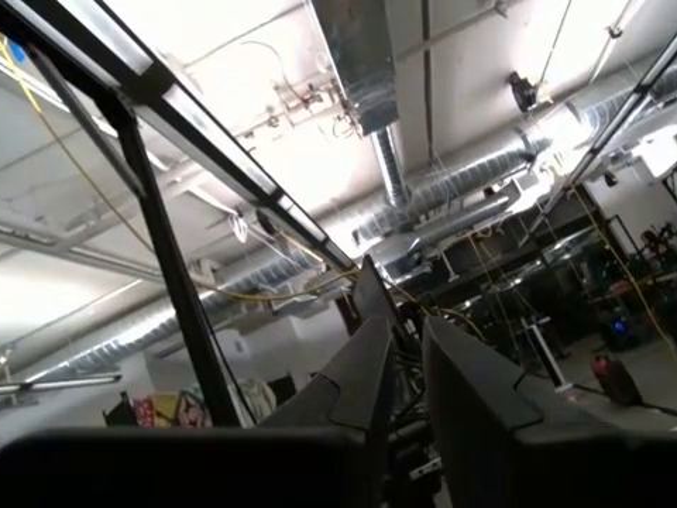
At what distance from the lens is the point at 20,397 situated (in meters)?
4.76

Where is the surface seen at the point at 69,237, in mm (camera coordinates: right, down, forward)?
(-1873, -113, 3295)

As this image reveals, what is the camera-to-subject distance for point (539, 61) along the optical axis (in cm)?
393.7

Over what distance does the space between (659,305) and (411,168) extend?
288.0 centimetres

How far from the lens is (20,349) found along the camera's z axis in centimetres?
489.7

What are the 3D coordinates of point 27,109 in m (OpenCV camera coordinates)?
(-1.644, -0.766, 2.507)

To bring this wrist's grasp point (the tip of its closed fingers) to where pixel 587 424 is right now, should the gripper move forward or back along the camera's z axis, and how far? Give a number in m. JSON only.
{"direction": "back", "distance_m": 0.053}

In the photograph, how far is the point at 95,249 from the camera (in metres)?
3.74

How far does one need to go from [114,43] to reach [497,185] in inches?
197.90

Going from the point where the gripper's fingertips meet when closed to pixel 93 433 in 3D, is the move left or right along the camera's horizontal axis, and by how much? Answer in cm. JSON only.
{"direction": "left", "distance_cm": 3.6}

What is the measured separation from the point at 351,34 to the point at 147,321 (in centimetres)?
389.7

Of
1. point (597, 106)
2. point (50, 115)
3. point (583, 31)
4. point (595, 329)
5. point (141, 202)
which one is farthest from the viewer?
point (595, 329)

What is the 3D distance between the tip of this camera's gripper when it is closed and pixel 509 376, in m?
0.04

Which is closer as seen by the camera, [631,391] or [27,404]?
[631,391]

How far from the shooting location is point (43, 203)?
313.9cm

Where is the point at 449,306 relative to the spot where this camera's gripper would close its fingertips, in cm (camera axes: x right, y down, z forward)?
(134.5, 62.8, 541.6)

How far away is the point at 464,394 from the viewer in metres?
0.07

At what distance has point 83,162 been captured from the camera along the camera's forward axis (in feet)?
9.79

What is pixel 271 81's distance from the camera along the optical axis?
9.556 ft

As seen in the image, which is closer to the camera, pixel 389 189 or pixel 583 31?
pixel 583 31

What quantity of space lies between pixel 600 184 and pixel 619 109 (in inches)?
53.20

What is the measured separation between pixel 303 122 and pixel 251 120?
356mm

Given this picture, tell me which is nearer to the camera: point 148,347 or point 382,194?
point 382,194

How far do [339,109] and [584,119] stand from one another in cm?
289.8

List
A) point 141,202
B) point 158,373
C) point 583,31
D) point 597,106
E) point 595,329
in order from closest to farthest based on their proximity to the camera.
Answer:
point 141,202
point 583,31
point 597,106
point 595,329
point 158,373

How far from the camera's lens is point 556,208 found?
17.959 ft

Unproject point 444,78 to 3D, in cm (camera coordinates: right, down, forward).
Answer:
(87.9, -144.3, 370.4)
